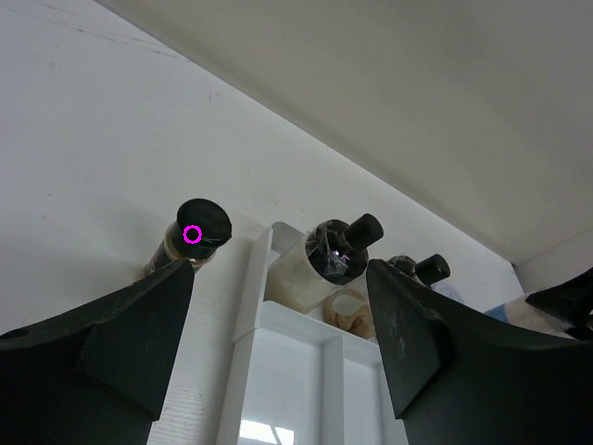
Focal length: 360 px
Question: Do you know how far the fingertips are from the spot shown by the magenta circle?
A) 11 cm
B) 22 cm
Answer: A)

